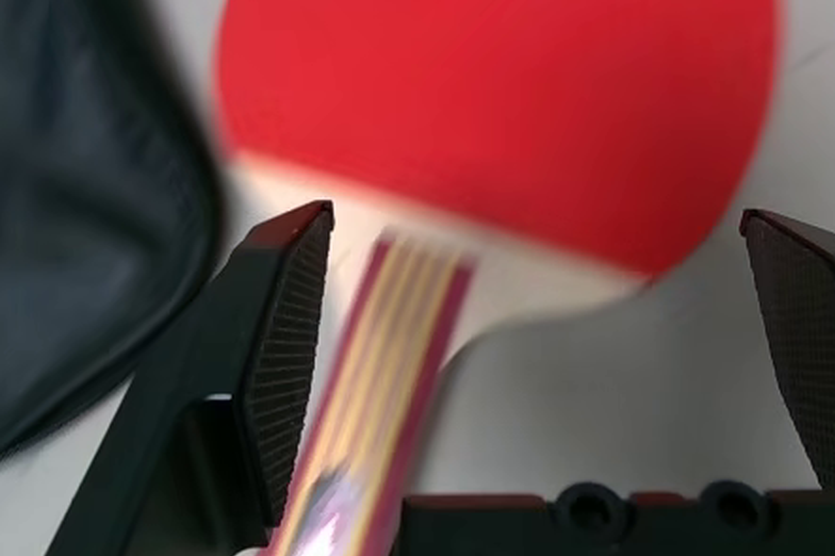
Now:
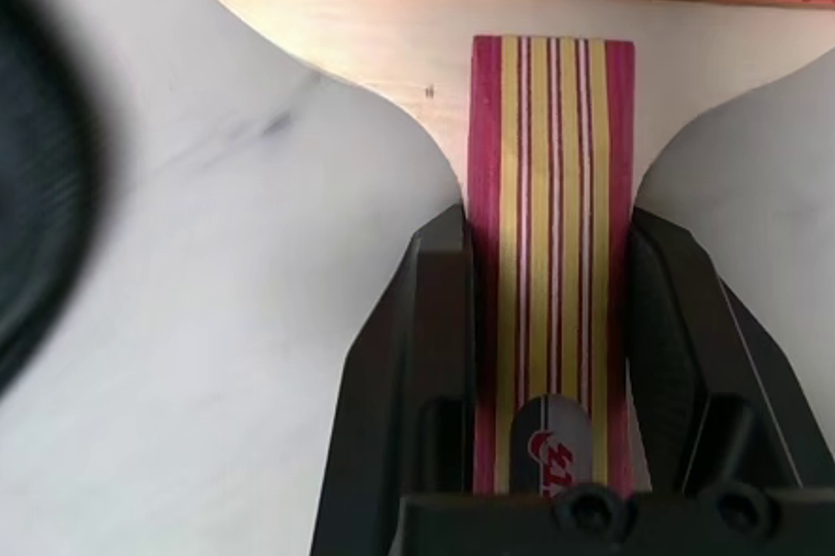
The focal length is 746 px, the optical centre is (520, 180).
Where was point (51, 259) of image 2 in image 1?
[186, 290]
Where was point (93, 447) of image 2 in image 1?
hidden
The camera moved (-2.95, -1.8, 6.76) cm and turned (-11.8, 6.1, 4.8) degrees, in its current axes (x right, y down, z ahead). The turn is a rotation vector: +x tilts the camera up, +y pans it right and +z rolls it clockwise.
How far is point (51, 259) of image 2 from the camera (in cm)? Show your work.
In image 1: (186, 290)
Lens distortion: small
Corrected for the turn = (186, 290) rotated by (11.8, -6.1, -4.8) degrees = (95, 169)
Shift in y = 169 - 259 = -90 px
Pixels from centre = 169 - 180 = -11 px
Depth = (focal length * move down - pixels from centre * move ahead) / shift = (746 * (-1.8) - (-11) * 6.76) / (-90) = (-1342.8 - (-74.36)) / (-90) = -1268.44 / (-90) = 14.1 cm
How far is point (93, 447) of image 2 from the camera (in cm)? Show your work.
In image 1: hidden, so can't triangulate
Estimated depth ≈ 14.5 cm
